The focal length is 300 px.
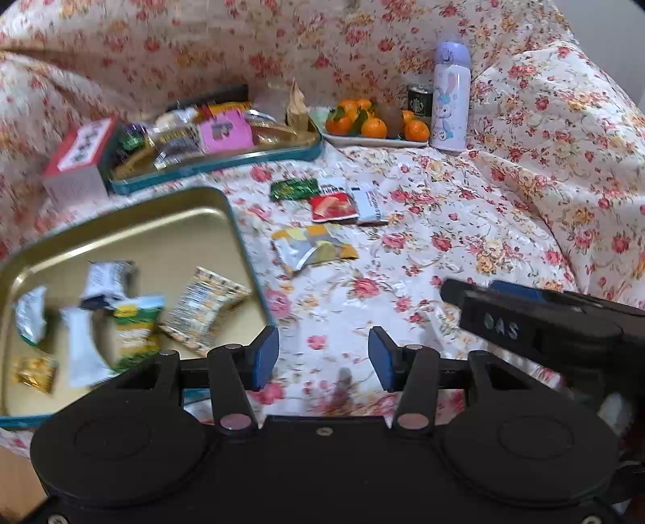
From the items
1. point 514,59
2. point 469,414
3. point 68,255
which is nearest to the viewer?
point 469,414

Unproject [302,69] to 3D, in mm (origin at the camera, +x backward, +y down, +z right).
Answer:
(-432, -326, -40)

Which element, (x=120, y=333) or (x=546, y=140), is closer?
(x=120, y=333)

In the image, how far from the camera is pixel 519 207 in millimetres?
374

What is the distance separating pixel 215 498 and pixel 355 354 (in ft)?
0.63

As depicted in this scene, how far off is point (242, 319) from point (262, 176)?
0.20 meters

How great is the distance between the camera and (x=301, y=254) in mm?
266

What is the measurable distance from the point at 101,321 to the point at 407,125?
49.0 centimetres

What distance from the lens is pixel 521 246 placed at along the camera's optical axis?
0.32m

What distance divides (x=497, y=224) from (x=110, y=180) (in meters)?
0.50

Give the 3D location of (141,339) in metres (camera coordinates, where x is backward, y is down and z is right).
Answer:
(-0.185, 0.056, -0.135)

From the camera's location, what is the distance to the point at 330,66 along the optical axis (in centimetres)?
43.2

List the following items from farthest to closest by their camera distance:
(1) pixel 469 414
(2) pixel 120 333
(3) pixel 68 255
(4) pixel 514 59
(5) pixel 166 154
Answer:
(4) pixel 514 59 → (5) pixel 166 154 → (3) pixel 68 255 → (2) pixel 120 333 → (1) pixel 469 414

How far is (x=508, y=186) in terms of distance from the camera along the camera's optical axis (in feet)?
1.31

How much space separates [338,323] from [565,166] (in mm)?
377

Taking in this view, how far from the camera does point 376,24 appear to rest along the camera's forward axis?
0.36 m

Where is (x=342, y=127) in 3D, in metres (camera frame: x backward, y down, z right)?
(-0.418, -0.202, 0.024)

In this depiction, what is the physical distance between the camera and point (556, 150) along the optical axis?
1.024 feet

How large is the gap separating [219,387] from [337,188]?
292mm

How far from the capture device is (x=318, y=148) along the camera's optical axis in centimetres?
38.8

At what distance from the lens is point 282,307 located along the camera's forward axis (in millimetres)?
247

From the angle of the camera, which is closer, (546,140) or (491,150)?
(546,140)
